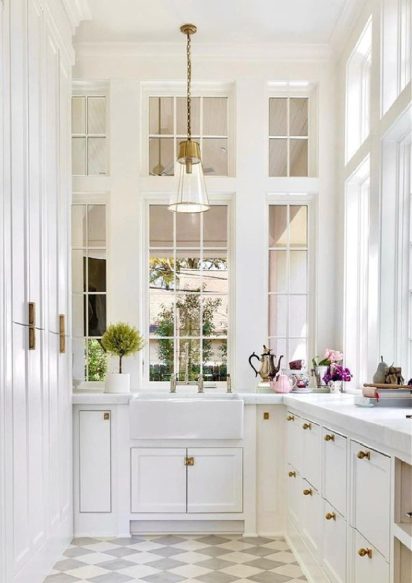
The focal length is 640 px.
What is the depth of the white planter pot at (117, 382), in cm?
436.3
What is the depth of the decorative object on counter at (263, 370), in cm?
446.5
